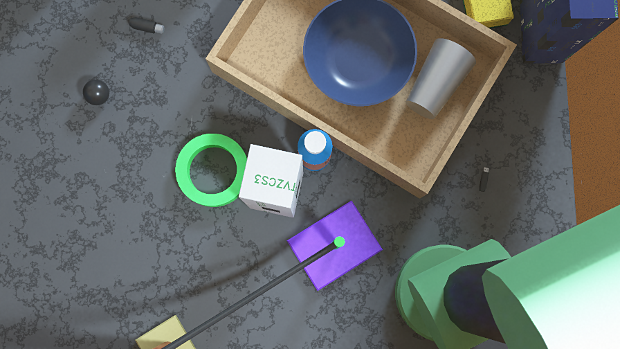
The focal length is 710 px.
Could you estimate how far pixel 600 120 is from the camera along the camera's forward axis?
1.99 metres

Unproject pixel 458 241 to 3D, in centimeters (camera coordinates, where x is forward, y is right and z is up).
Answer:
(109.5, 22.7, -10.2)

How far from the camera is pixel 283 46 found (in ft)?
3.71

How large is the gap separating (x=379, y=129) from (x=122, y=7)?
0.45 metres

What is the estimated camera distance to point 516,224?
1098 millimetres

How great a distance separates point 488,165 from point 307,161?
294 mm

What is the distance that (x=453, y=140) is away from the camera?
103.8 centimetres

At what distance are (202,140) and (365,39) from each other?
0.987ft

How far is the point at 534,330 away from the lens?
42.6 cm

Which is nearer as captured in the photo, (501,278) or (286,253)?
(501,278)

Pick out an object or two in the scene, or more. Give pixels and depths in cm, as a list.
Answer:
- bowl (360,51): 112.4 cm
- plug (146,25): 111.8 cm
- cup (439,77): 105.6 cm
- ball (95,92): 108.3 cm

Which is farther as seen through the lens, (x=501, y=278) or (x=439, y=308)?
(x=439, y=308)

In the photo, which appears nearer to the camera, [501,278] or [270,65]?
[501,278]

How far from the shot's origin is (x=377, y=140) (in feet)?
3.65

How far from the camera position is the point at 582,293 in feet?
1.39

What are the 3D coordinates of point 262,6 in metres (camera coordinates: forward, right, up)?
(1.138, -0.075, 0.267)

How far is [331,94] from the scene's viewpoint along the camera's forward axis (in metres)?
1.08

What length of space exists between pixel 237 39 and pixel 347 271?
0.40 m
